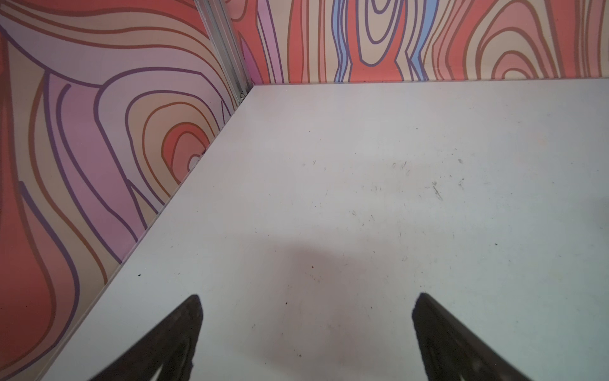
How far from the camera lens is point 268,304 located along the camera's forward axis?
18.1cm

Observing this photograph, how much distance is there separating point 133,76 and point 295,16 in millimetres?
264

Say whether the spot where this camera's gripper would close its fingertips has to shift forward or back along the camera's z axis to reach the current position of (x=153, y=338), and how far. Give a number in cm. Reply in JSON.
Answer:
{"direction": "back", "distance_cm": 2.3}

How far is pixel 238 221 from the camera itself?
238mm

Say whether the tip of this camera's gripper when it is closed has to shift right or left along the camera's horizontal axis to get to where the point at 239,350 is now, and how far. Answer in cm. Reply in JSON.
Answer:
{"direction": "left", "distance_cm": 5.0}

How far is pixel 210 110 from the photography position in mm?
407

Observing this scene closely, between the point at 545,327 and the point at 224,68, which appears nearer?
the point at 545,327

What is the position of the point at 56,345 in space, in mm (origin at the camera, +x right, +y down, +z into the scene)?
(-269, 159, 230)

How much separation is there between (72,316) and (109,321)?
100mm

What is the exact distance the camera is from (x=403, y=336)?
154 mm

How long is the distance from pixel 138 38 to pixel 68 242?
0.801 feet

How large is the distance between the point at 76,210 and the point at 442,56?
21.26 inches

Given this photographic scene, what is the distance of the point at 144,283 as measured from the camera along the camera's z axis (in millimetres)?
211

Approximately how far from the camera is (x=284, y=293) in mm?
184

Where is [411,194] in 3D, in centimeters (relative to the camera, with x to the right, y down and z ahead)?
(11.1, 0.7, 22.4)

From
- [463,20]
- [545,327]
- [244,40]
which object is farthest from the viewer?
[244,40]

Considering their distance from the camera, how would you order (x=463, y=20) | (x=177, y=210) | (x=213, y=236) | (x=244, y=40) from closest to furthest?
(x=213, y=236) < (x=177, y=210) < (x=463, y=20) < (x=244, y=40)

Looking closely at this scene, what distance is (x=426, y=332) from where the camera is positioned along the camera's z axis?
82 mm

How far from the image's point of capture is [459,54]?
0.342 metres

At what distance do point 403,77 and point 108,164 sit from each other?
0.466m

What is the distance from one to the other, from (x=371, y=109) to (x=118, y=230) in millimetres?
385

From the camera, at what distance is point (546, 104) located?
0.274 metres

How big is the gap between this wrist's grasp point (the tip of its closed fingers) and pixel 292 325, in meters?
0.091

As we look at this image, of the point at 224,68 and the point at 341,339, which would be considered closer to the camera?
the point at 341,339

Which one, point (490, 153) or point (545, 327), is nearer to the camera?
point (545, 327)

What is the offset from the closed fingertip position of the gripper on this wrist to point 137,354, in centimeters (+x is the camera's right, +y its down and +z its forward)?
(-5.1, -0.3, -2.9)

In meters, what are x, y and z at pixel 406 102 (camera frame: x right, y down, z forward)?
(0.153, -0.120, 0.323)
